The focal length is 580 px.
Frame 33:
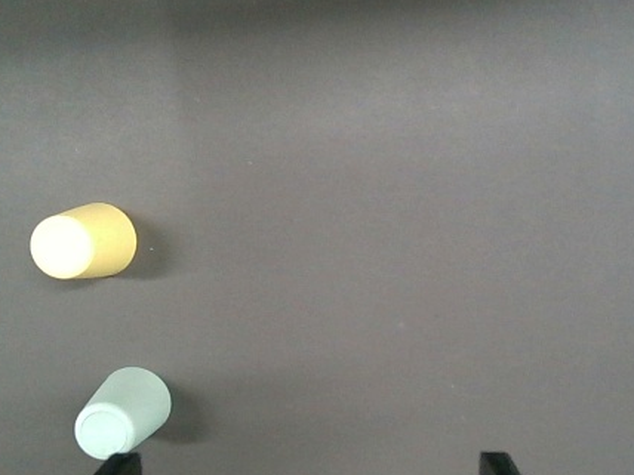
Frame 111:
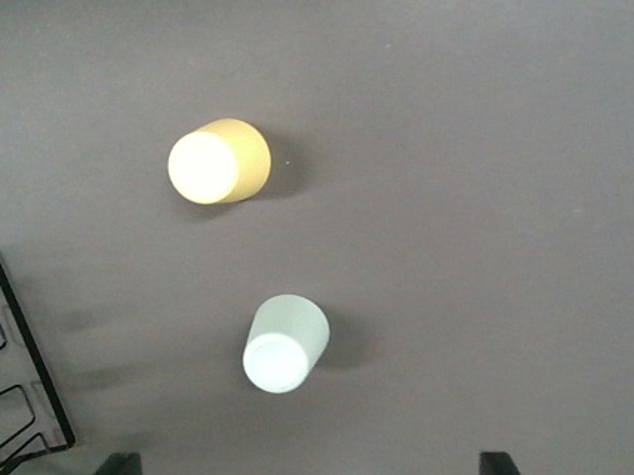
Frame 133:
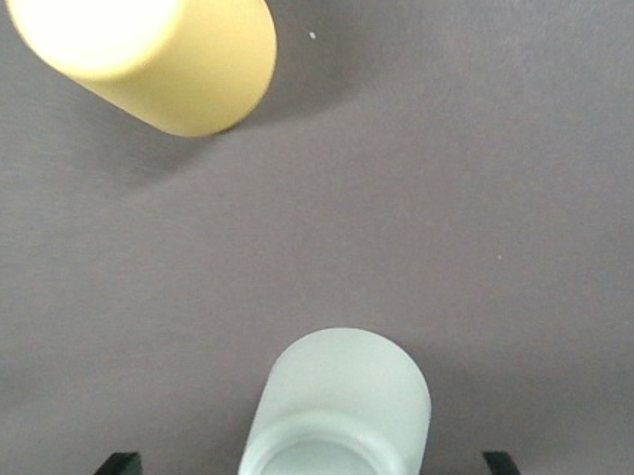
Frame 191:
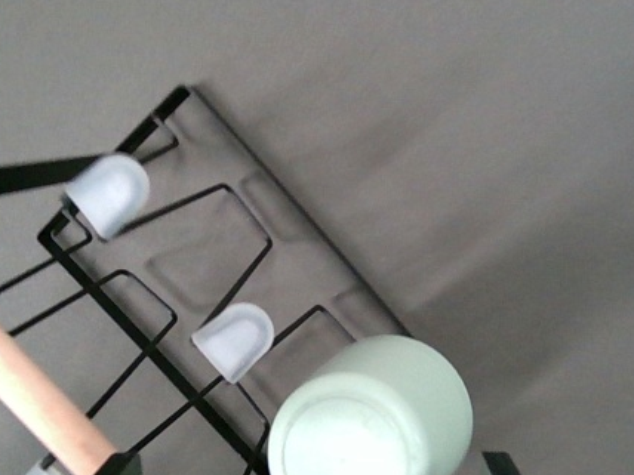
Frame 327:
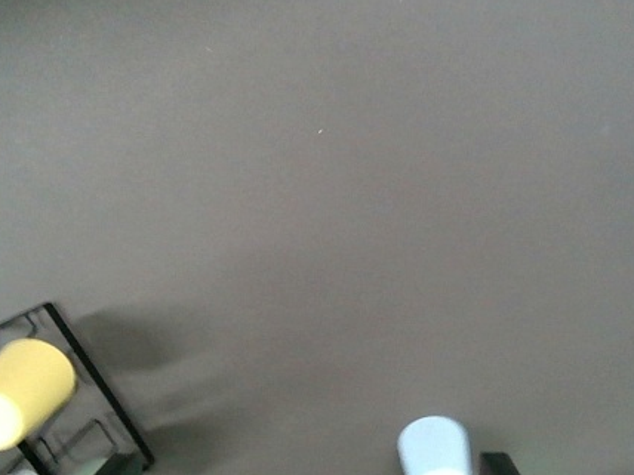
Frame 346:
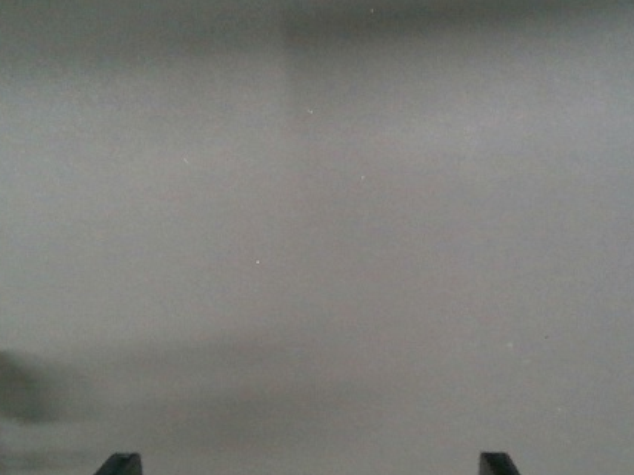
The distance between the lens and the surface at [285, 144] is 0.57 metres.
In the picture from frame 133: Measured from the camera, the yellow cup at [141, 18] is 0.18 metres away.
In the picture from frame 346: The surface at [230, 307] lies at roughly 0.60 metres from the camera.
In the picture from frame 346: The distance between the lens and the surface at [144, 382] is 0.61 metres.
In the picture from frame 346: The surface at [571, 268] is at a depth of 0.56 metres.
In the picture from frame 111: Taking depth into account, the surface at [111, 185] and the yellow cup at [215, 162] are 0.15 metres apart.
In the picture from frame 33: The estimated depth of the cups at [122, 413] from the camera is 0.52 metres.
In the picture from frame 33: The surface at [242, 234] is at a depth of 0.59 metres.
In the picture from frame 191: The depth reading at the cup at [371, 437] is 0.18 metres.
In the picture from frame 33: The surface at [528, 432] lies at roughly 0.60 metres from the camera.
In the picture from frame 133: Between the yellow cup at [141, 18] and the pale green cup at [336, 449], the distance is 0.14 metres.
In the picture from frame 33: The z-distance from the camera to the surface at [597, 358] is 0.59 metres.
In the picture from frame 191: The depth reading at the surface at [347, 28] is 0.31 metres.
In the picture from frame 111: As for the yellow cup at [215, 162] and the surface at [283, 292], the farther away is the surface at [283, 292].
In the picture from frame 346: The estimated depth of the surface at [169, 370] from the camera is 0.61 metres.
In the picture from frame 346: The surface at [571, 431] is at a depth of 0.58 metres.
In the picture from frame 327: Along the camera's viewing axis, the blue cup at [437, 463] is 0.57 metres out.
